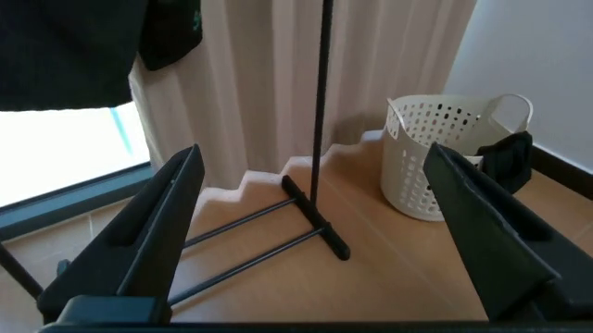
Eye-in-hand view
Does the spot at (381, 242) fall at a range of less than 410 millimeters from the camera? nope
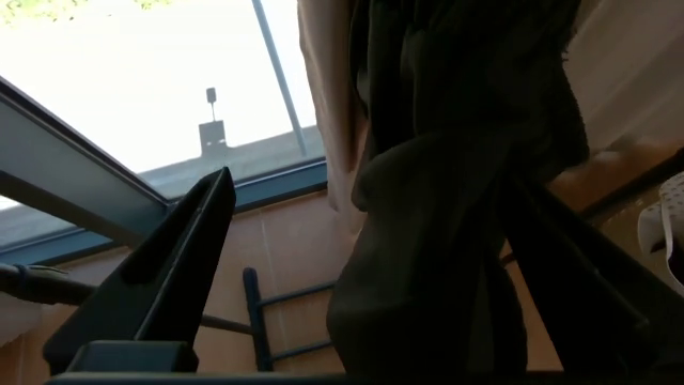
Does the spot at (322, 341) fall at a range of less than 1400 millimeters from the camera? yep
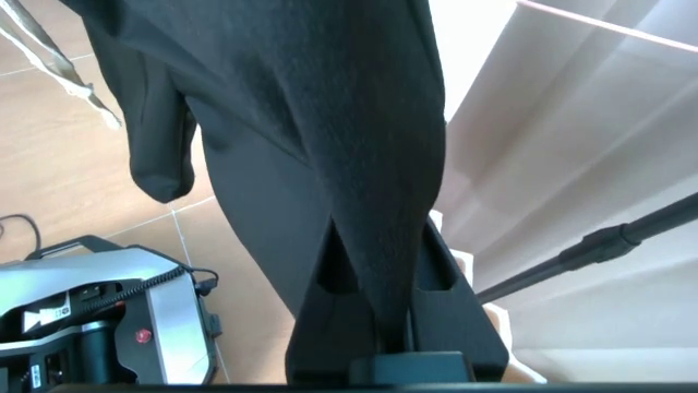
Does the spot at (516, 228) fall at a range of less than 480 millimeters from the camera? nope
